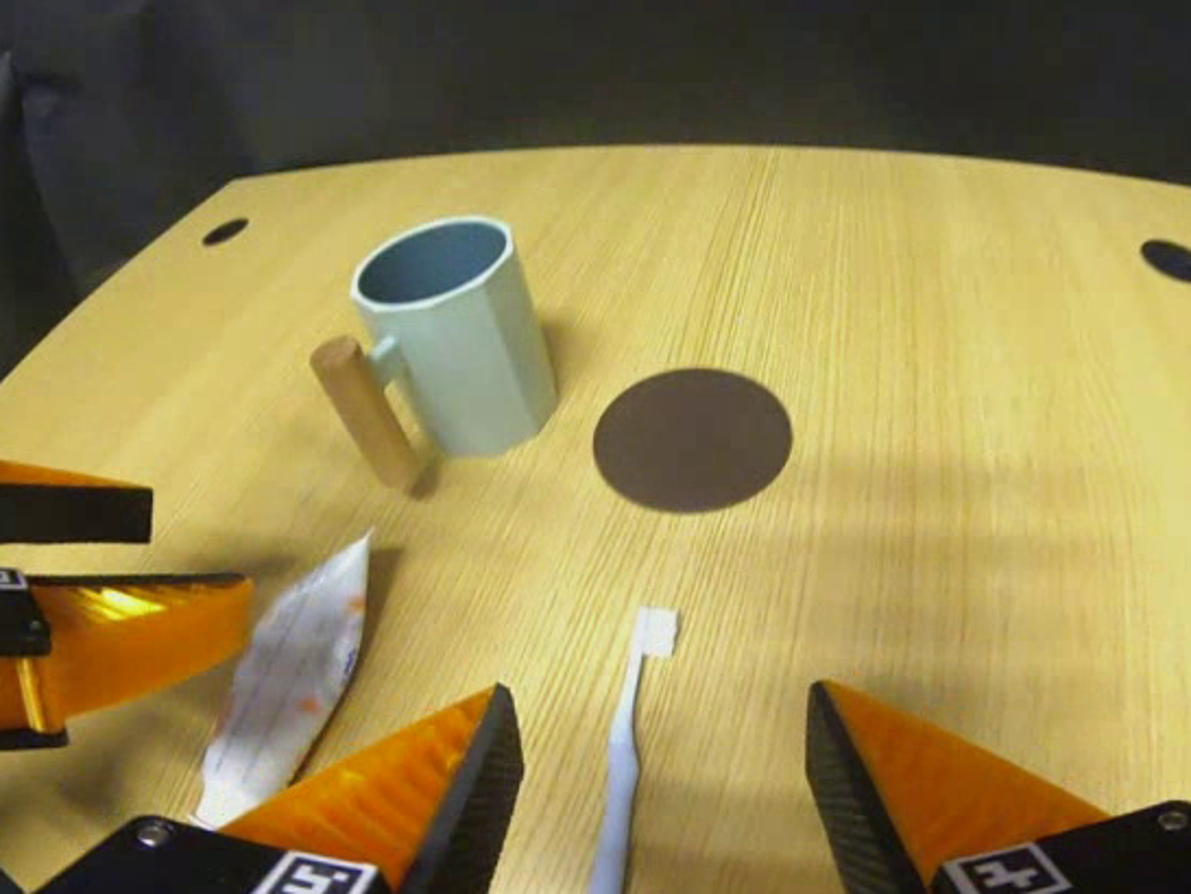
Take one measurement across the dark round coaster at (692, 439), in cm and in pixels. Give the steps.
Physical size ~ 9.2 cm
Edges: (592, 440), (792, 440)
Size in pixels = 792 - 592 = 200 px
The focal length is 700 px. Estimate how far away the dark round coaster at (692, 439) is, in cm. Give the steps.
Distance = focal length * physical size / size in pixels = 700 * 9.2 / 200 = 32.2 cm
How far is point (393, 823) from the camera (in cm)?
8.6
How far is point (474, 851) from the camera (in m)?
0.093
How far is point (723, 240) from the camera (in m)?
0.444
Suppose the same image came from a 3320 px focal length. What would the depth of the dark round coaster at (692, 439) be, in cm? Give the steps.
Distance = focal length * physical size / size in pixels = 3320 * 9.2 / 200 = 152.7 cm
